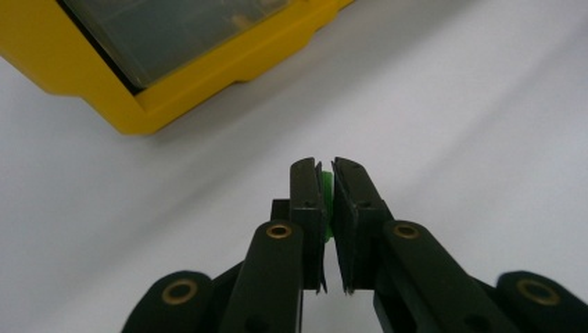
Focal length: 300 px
- Distance from the spot at (x=137, y=239) to the spot at (x=186, y=207), in centimetres? A rough figure will do. Leave out the unit.
= 3
- Compare the depth of the spot at (x=390, y=251) and the spot at (x=193, y=92); which is closer to the camera?
= spot at (x=390, y=251)
- Find the distance between the spot at (x=186, y=207) and the camera. (Unit: centimetres) A rough figure will do. Leave out the unit.
= 16
- For the log: distance between the spot at (x=193, y=92) and the spot at (x=461, y=133), in centimetres? A rough figure will do. Leave out the unit.
= 16
- What's the camera's distance to the spot at (x=339, y=283), in centimetres? A rough figure will do. Leave out the unit.
= 14
- Is the spot at (x=137, y=239) nearer the camera than the spot at (x=461, y=133) is? Answer yes or no.
= Yes.
